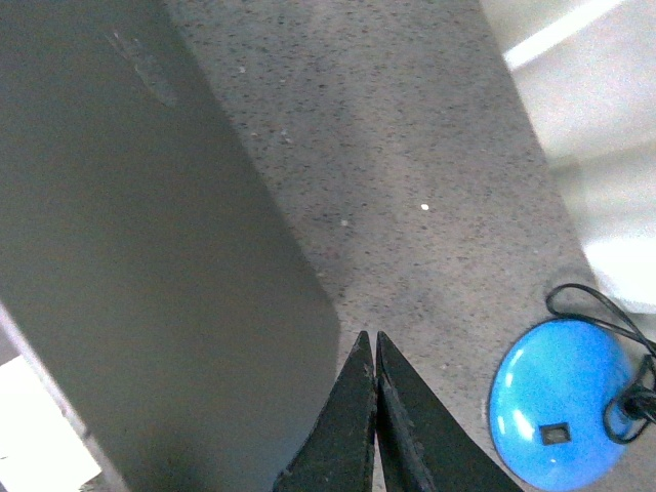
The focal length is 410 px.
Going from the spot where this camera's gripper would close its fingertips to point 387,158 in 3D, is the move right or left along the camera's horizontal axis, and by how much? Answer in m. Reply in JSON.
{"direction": "right", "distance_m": 0.035}

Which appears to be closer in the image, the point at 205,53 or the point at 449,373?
the point at 205,53

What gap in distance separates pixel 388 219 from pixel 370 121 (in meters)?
0.071

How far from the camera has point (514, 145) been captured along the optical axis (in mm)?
319

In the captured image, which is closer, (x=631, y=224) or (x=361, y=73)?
(x=361, y=73)

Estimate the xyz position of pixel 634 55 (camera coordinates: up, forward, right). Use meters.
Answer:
(0.114, 0.236, 0.178)

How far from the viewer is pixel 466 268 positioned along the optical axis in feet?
1.018

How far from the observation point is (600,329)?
0.326 meters

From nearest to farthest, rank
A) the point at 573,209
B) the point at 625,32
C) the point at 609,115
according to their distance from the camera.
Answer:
the point at 625,32 < the point at 609,115 < the point at 573,209

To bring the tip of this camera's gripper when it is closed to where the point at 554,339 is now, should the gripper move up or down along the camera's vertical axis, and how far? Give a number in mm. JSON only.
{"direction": "down", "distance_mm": 47}

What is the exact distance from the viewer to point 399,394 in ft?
0.251

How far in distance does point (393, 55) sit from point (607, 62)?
13.5cm

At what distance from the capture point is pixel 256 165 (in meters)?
0.270

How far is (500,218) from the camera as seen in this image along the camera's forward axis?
1.040ft

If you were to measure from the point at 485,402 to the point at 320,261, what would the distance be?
0.568ft

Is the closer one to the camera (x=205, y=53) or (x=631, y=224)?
(x=205, y=53)

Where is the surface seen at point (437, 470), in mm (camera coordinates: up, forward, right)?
(-33, 61, 16)

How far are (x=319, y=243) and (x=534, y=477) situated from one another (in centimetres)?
24.6

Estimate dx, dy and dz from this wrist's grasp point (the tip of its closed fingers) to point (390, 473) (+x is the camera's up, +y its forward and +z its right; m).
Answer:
(-0.022, -0.019, 0.004)

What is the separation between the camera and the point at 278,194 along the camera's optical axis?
0.274 m

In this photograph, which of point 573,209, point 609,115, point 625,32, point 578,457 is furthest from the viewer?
point 573,209

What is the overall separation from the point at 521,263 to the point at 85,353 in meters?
0.316

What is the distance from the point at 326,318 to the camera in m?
0.261

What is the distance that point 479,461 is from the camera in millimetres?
62

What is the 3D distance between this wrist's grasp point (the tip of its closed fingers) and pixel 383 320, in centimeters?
19.8

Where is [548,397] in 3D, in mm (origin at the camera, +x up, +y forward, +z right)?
(-109, 302, 164)
